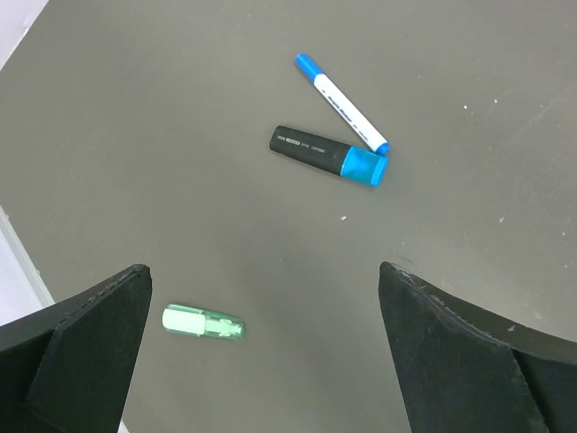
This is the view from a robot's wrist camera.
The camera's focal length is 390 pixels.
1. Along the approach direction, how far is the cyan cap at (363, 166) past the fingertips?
about 16.2 cm
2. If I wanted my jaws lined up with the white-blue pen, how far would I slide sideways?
right: 7.8 cm
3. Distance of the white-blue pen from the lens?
about 33.7 cm
